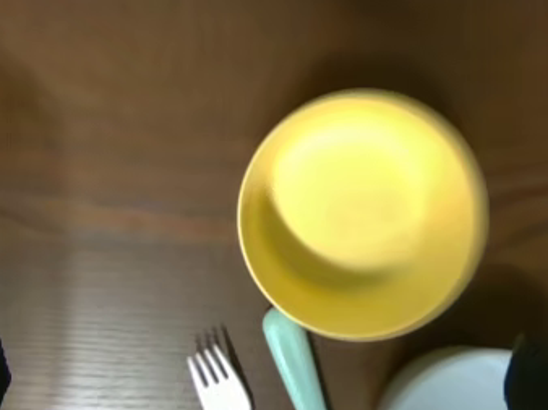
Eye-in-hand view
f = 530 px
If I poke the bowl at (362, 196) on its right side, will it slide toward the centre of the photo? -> yes
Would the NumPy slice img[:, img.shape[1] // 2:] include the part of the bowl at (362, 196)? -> yes
